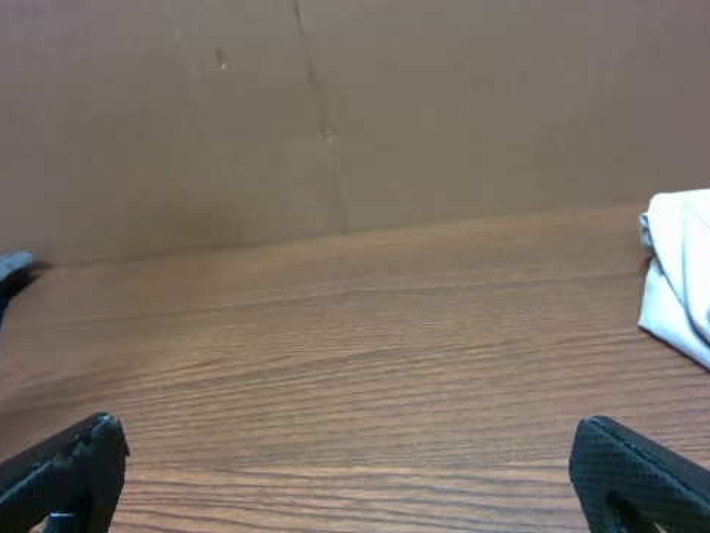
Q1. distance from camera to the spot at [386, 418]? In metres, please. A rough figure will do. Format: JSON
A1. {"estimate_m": 0.34}

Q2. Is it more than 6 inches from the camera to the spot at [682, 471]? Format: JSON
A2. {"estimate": false}

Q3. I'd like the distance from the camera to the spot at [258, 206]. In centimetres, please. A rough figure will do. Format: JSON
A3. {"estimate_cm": 64}

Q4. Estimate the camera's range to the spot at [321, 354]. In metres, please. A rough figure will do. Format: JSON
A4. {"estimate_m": 0.42}

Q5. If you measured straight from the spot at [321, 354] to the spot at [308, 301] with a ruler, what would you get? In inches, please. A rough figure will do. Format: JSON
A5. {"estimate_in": 4}

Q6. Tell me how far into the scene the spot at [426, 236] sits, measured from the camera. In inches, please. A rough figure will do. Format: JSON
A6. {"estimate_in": 23}

